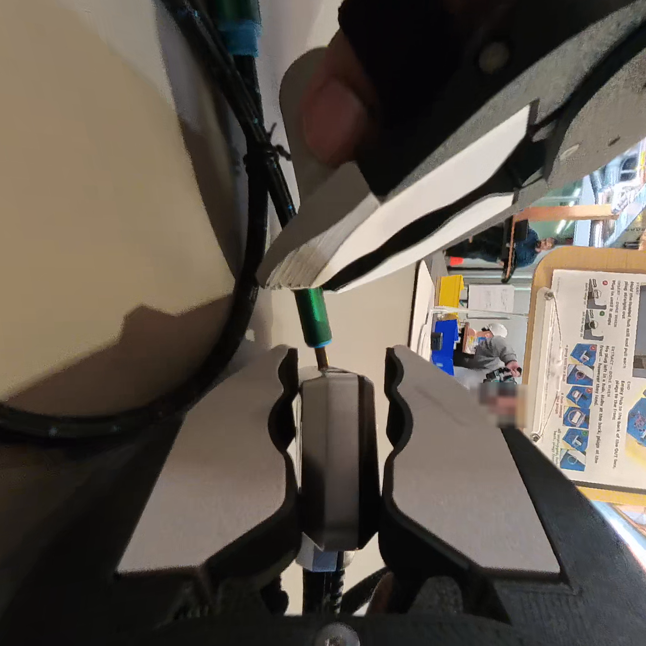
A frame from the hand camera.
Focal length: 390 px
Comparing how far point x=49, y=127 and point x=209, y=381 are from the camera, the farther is point x=209, y=381.
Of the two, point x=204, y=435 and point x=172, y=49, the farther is point x=172, y=49.
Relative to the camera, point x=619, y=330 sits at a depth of 505 millimeters.
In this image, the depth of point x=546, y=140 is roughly 121 millimeters.
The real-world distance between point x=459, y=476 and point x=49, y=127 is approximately 108 millimeters.
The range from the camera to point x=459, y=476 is 74 millimeters.
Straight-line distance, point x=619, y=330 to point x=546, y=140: 510 millimeters.
